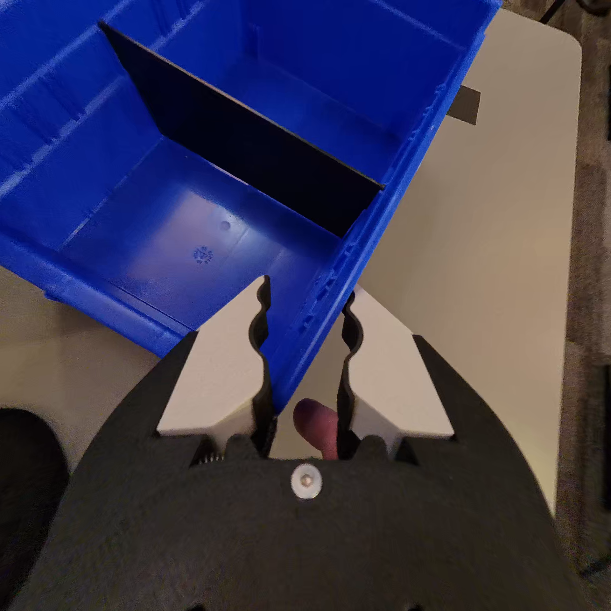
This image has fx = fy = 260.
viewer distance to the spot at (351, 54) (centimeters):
22
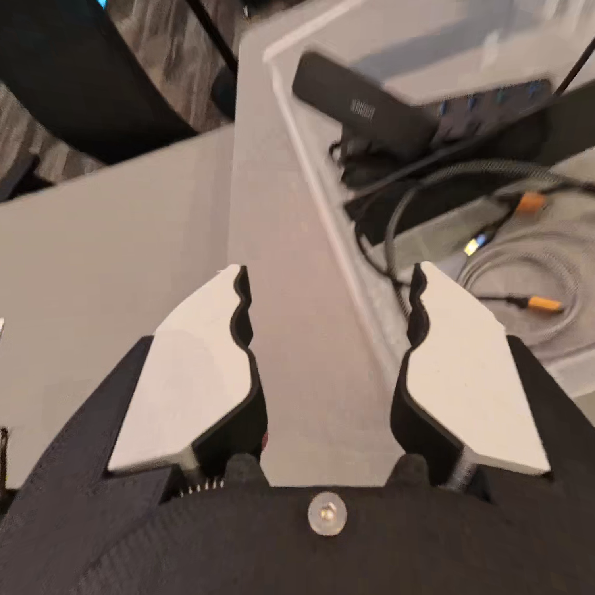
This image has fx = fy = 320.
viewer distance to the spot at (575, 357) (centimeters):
19
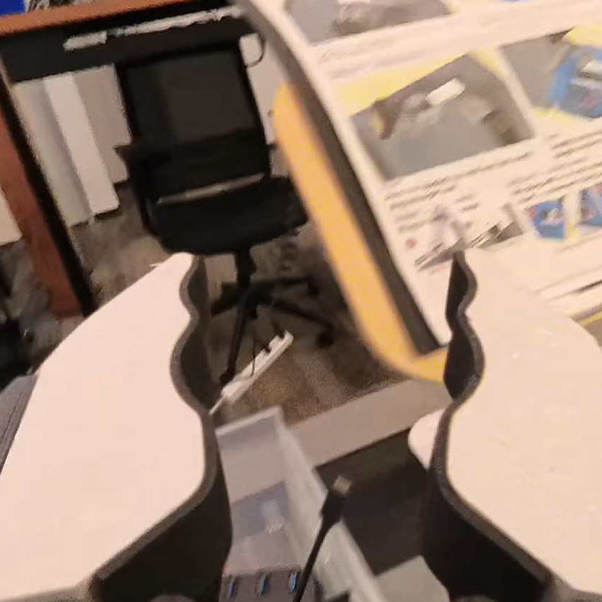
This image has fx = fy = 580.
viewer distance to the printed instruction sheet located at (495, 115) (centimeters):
40
